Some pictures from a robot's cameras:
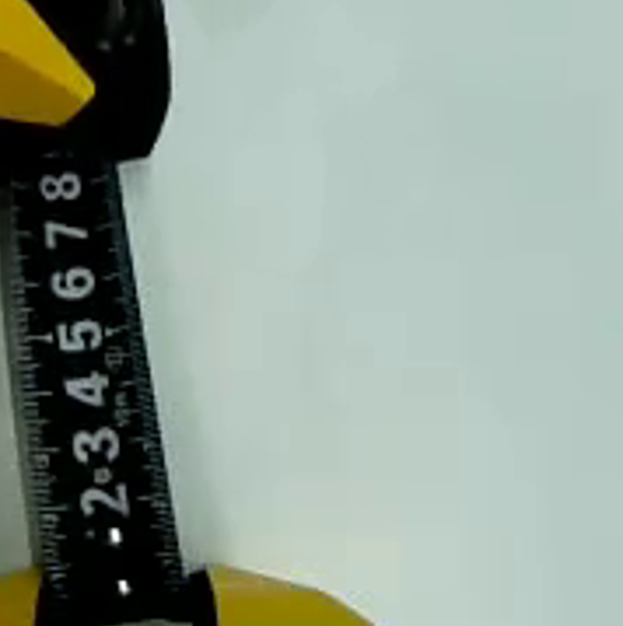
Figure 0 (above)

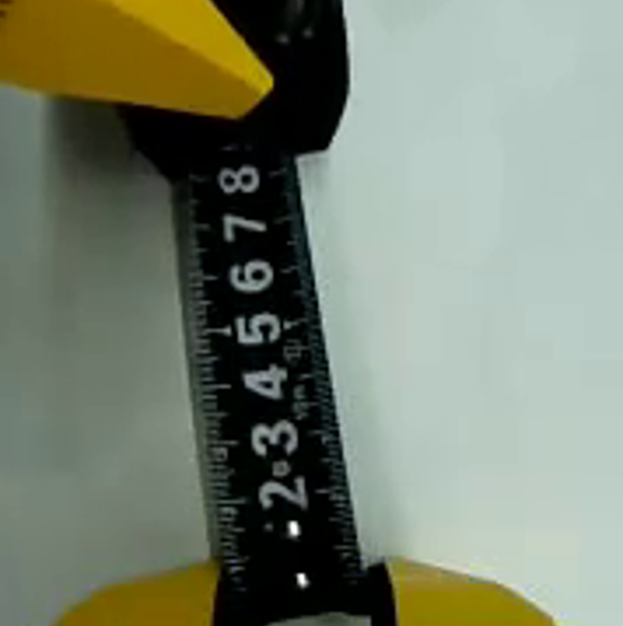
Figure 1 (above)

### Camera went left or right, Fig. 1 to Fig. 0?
right

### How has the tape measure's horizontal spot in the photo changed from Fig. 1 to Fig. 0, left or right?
left

